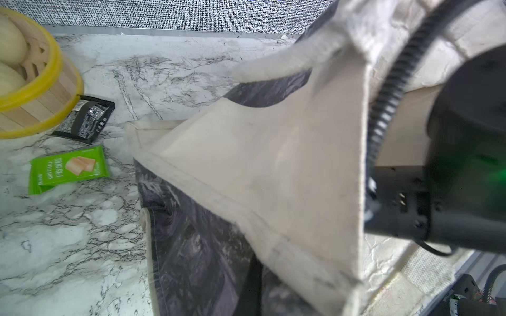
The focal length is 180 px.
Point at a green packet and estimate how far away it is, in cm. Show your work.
Position in the image: (79, 165)
Opposite edges: (61, 153), (68, 181)
Apparent size = √((68 - 61)² + (181 - 153)²) = 29 px
True size ≈ 4.1 cm
Depth = focal length · true size / apparent size = 180 · 4.1 / 29 = 25.4 cm
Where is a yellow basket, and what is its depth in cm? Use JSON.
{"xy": [58, 90], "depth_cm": 25.1}
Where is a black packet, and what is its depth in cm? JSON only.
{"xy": [81, 126], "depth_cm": 25.9}
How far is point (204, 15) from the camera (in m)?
0.424
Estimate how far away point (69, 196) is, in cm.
24.5
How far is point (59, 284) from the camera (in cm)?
21.5
